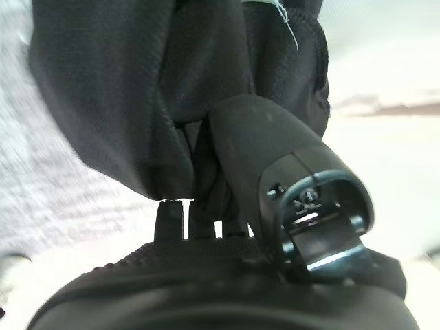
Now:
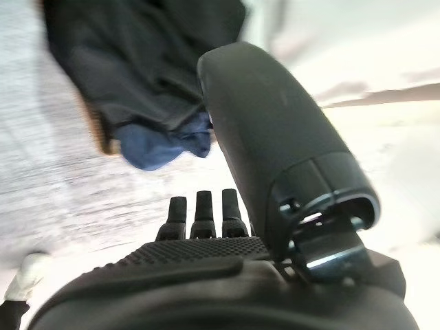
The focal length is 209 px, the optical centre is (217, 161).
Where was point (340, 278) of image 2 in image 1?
on the gripper
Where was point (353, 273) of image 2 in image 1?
on the gripper
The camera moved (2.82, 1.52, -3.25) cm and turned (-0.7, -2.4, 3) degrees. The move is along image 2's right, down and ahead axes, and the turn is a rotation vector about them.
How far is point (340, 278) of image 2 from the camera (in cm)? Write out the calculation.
Match in image 1: it moves with the camera, so can't triangulate
Depth by eye ≈ 5.0 cm
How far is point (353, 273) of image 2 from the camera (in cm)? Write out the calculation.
Match in image 1: it moves with the camera, so can't triangulate
Depth by eye ≈ 5.0 cm
